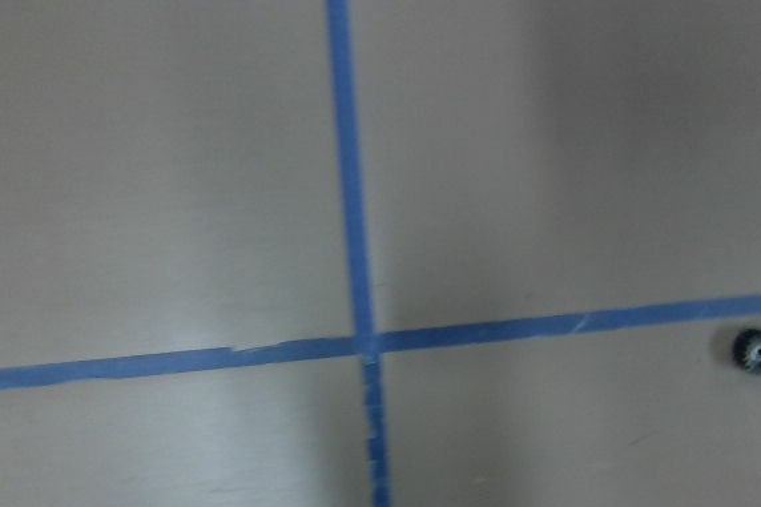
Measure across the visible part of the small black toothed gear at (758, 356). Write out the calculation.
Actual size ≈ 2.2 cm
Opposite edges: (758, 329), (758, 374)
Size in pixels = 374 - 329 = 45 px
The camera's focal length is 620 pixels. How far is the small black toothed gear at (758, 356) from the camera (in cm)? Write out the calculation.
Depth = focal length × actual size / size in pixels = 620 × 2.2 / 45 = 30.3 cm
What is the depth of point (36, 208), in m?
0.273
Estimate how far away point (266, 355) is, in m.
0.287
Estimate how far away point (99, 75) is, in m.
0.268
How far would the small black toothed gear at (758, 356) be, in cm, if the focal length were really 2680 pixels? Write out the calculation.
Depth = focal length × actual size / size in pixels = 2680 × 2.2 / 45 = 131.0 cm
